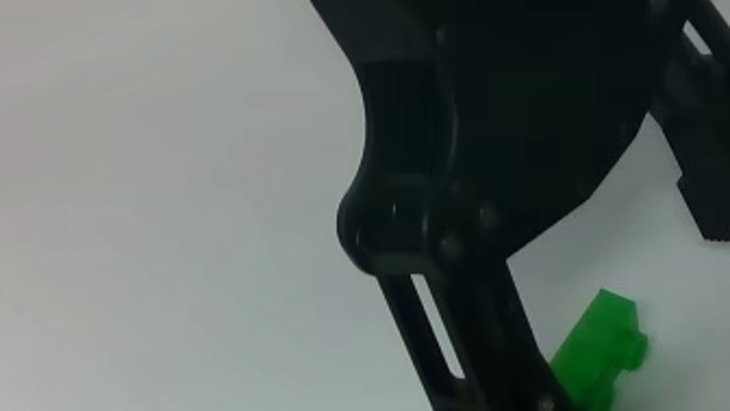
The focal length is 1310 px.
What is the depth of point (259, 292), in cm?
34.5
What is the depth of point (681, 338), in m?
0.308
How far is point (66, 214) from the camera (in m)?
0.378
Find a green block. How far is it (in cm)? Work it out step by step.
Position in the image: (607, 344)
Edge pixels: (573, 331), (630, 370)
Size in the image = √((630 - 573)² + (370 - 331)²) = 69 px
True size ≈ 1.6 cm
Depth = focal length × true size / size in the image = 1310 × 1.6 / 69 = 30.4 cm
